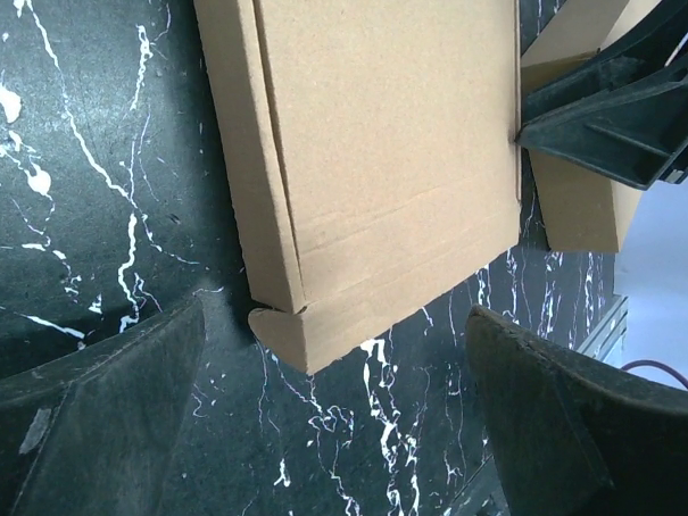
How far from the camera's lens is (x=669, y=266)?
2.093 ft

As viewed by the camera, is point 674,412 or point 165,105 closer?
point 674,412

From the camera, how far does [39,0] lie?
124mm

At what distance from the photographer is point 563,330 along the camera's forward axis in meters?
0.502

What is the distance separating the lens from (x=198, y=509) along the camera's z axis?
0.180 m

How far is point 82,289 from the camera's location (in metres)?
0.140

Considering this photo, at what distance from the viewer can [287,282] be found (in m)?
0.160

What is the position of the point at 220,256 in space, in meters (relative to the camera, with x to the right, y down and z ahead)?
(-0.049, -0.001, 0.175)

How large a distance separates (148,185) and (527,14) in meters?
0.332

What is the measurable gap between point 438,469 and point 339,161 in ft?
0.842

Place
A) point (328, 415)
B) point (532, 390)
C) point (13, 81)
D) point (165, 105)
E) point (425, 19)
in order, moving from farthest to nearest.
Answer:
point (328, 415) → point (425, 19) → point (165, 105) → point (13, 81) → point (532, 390)

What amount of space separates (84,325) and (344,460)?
0.160 metres

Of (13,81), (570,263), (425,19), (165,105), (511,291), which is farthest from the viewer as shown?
(570,263)

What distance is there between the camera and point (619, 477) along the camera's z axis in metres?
0.068

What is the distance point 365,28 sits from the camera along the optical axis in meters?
0.172

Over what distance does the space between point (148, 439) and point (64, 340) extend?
5.4 centimetres

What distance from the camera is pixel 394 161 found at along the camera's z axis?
19.3 cm

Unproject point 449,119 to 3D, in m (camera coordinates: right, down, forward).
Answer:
(0.053, -0.069, 0.223)

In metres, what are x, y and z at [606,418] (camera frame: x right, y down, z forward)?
(0.042, 0.026, 0.071)

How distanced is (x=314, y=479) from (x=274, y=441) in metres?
0.040

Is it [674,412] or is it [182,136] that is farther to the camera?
[182,136]

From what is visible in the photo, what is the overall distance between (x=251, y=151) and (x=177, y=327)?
6.4 centimetres

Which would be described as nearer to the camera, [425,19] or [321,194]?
[321,194]
